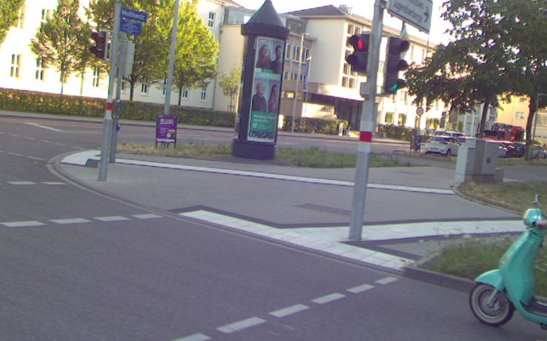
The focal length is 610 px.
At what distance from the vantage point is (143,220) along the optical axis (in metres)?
9.03

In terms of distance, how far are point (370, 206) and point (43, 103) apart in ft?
95.7

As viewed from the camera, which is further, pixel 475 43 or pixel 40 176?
pixel 475 43

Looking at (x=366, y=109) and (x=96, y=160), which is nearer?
(x=96, y=160)

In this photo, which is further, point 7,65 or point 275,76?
point 7,65

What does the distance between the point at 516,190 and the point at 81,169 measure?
12433mm

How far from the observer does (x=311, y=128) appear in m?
57.7

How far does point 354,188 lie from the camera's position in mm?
15371

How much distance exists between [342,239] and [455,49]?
85.1 feet

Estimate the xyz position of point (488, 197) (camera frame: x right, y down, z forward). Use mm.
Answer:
(5292, 650, 14875)

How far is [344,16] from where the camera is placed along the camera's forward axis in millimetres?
72366

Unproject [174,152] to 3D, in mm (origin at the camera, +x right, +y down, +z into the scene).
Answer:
(-3235, -578, 20187)

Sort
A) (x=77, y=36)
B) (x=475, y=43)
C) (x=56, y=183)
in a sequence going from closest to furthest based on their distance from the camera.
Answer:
(x=56, y=183)
(x=475, y=43)
(x=77, y=36)

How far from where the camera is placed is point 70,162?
15.6 m

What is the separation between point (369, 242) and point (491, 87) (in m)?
25.1

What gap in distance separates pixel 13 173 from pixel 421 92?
87.5 feet

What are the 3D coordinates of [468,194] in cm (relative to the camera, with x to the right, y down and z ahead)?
(486, 58, 1510)

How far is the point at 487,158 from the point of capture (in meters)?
20.1

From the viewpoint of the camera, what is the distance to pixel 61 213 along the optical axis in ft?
28.7

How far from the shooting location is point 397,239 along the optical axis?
929cm

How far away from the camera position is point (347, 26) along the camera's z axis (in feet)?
242

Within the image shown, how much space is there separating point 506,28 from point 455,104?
585 centimetres

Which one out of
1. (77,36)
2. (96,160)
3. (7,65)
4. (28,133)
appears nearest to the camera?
(96,160)
